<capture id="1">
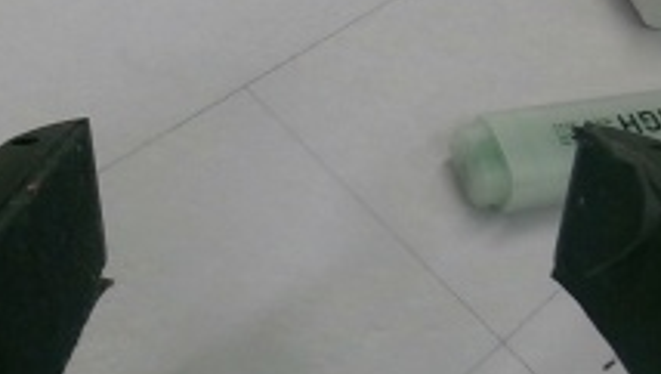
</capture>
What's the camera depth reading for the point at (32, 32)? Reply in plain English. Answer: The distance from the camera to the point at (32, 32) comes out to 18.5 cm.
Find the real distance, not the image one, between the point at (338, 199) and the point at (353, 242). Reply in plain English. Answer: The Euclidean distance from the point at (338, 199) to the point at (353, 242) measures 1.2 cm.
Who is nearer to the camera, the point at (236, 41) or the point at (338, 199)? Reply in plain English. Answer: Weighing the point at (236, 41) against the point at (338, 199) for camera distance, the nearer is the point at (338, 199).
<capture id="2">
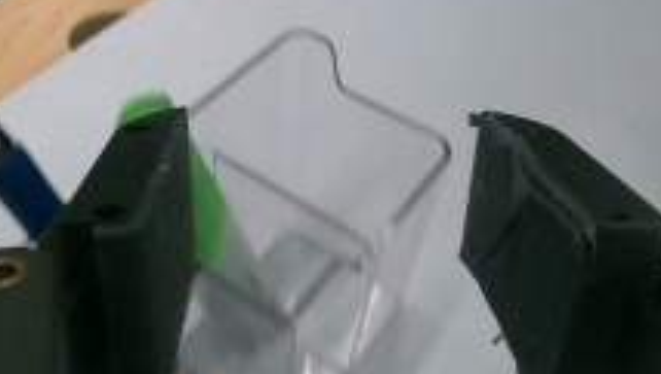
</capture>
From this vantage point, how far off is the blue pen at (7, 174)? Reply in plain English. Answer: By my estimate, the blue pen at (7, 174) is 12.5 cm from the camera.
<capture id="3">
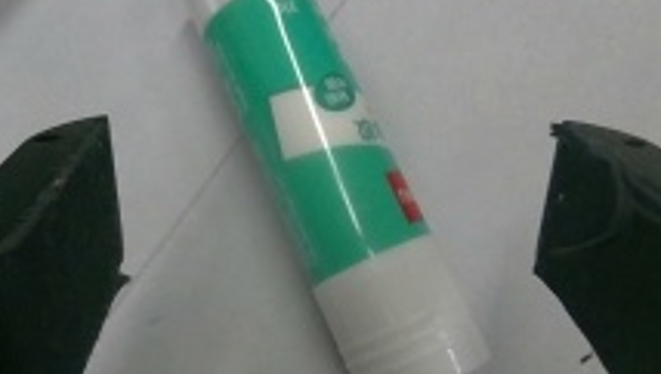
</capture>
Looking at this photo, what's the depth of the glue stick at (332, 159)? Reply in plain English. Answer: Looking through the camera, the glue stick at (332, 159) is about 12.4 cm away.
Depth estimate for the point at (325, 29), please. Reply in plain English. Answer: The estimated depth of the point at (325, 29) from the camera is 13.5 cm.
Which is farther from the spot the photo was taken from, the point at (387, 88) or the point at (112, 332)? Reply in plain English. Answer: Of the point at (387, 88) and the point at (112, 332), the more remote from the camera is the point at (387, 88).
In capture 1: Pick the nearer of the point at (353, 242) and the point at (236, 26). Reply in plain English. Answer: Comparing the point at (353, 242) and the point at (236, 26), the smaller distance from the camera belongs to the point at (353, 242).
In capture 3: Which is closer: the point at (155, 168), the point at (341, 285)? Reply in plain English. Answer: Between the point at (155, 168) and the point at (341, 285), the one that comes first in depth is the point at (341, 285).
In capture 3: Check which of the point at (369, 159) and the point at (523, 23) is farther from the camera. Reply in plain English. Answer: Between the point at (523, 23) and the point at (369, 159), the one that lies farther from the camera is the point at (523, 23).
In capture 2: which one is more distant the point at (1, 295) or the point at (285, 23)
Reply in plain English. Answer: Between the point at (1, 295) and the point at (285, 23), the more distant from the lens is the point at (285, 23).
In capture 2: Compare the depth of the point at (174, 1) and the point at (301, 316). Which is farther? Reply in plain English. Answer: Of the point at (174, 1) and the point at (301, 316), the one sitting further away is the point at (174, 1).
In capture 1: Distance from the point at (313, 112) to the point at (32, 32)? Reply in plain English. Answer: Straight-line distance, the point at (32, 32) to the point at (313, 112): 8.3 cm.
